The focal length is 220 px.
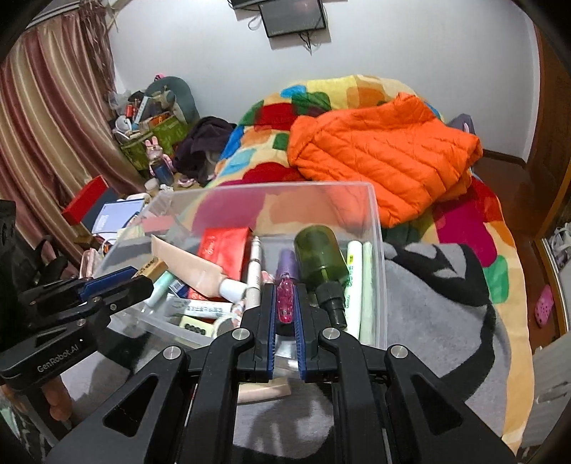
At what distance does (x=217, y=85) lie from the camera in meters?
1.392

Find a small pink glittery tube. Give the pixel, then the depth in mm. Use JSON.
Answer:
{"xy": [284, 298], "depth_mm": 124}

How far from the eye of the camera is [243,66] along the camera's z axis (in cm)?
125.6

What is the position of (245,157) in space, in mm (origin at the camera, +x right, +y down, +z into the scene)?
(-104, -235, 620)

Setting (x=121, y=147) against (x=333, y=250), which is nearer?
(x=333, y=250)

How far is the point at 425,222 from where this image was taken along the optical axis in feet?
1.260

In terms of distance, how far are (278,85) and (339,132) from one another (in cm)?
126.9

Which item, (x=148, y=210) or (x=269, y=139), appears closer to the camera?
(x=148, y=210)

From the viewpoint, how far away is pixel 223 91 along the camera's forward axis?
1.429 m

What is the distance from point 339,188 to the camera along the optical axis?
0.195m

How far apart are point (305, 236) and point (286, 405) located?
144mm

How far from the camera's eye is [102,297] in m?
0.110

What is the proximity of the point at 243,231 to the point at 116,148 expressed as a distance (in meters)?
1.933

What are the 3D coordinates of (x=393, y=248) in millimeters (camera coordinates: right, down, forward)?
(115, 12, 205)

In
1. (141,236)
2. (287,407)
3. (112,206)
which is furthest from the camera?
(112,206)

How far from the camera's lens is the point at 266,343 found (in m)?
0.075

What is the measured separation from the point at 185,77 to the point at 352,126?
5.482ft

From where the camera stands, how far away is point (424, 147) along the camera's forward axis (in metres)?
0.348
